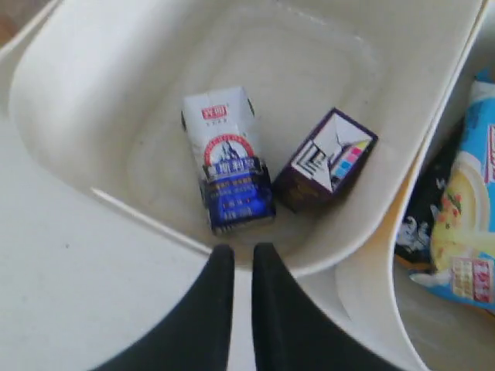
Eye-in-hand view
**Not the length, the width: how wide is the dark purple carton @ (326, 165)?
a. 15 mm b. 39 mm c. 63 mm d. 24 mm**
b

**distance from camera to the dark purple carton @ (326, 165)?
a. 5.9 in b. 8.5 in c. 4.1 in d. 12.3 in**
b

